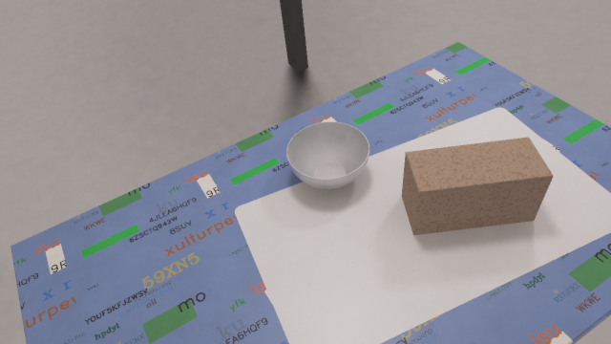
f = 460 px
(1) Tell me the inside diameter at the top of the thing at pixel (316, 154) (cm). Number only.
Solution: 13.6
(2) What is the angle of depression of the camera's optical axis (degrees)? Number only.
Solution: 46
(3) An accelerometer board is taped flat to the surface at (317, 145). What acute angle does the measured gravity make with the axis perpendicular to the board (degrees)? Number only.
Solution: 51
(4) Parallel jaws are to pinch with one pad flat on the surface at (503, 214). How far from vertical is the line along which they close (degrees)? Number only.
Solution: 90
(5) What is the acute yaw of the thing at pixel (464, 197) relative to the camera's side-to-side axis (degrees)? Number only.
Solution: 5
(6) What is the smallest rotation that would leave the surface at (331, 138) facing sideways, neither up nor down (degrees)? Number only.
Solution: 30
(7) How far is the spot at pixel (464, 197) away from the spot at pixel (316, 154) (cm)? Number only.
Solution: 28.2
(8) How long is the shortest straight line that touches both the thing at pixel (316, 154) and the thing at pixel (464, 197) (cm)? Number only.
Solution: 6.2
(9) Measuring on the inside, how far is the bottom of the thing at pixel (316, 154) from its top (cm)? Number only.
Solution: 6.1
